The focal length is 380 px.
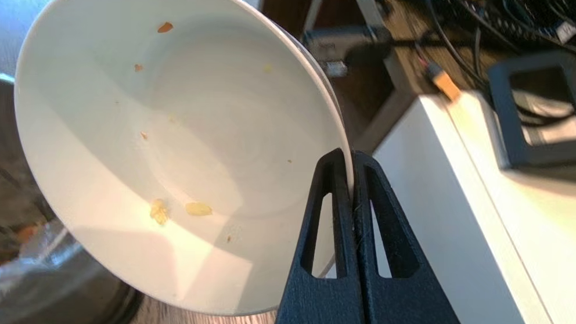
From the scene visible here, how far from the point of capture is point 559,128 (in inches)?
10.91

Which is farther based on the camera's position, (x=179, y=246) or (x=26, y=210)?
(x=26, y=210)

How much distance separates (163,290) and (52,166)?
6.8 centimetres

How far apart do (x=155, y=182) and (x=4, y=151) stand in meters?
0.281

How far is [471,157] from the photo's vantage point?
0.275 m

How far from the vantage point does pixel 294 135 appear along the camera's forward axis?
16.2 cm

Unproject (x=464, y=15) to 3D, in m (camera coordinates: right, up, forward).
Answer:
(0.156, 0.129, 0.323)

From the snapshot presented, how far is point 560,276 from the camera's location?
0.240 m

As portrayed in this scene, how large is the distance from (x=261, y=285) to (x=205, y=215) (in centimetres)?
4.9

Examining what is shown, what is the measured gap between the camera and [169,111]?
0.176 m

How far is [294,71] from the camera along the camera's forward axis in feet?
0.468

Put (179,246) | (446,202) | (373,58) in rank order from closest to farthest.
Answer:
(179,246)
(446,202)
(373,58)

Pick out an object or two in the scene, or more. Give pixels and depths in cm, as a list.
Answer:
- dish (177, 138): 18.2 cm

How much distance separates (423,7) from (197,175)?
263mm

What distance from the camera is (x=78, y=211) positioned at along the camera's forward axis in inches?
6.37

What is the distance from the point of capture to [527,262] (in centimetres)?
23.9

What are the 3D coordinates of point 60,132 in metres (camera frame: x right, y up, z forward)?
(-0.089, 0.012, 0.155)

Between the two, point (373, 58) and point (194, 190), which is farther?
point (373, 58)
